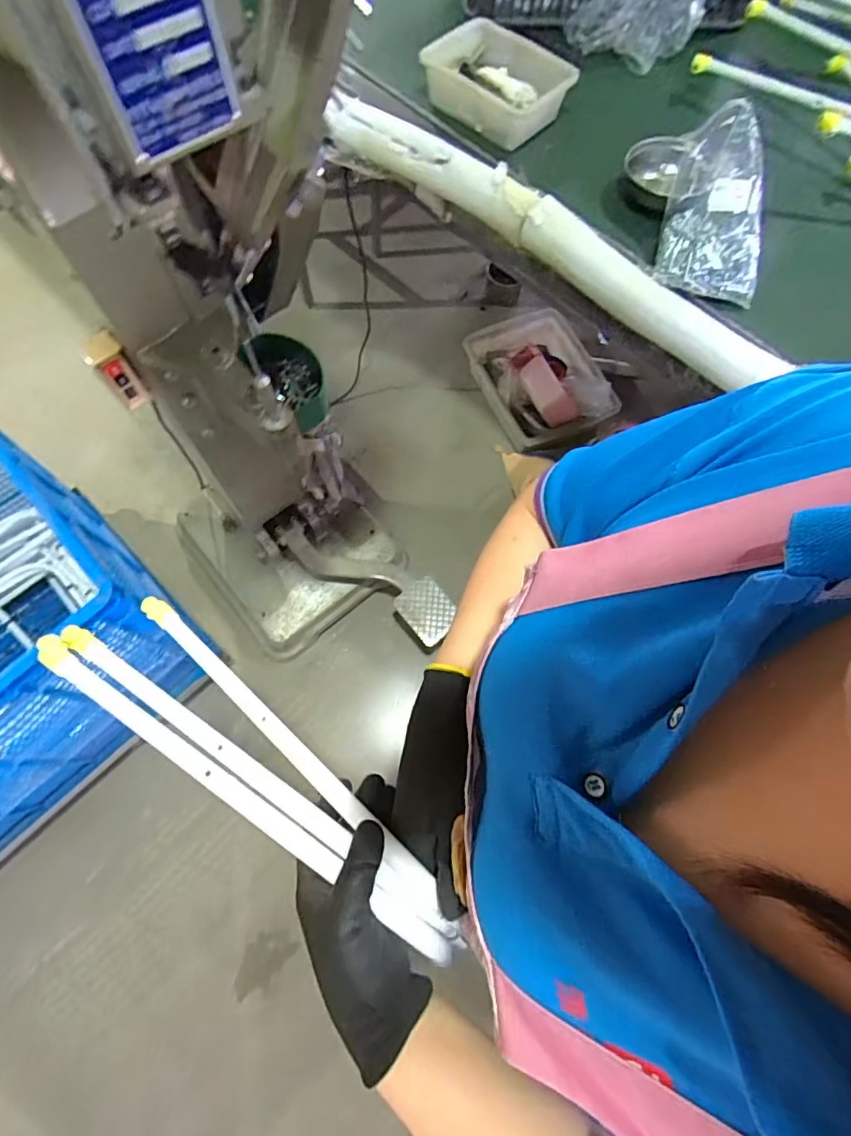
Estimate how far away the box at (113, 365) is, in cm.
78.9
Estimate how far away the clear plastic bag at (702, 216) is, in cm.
83.9
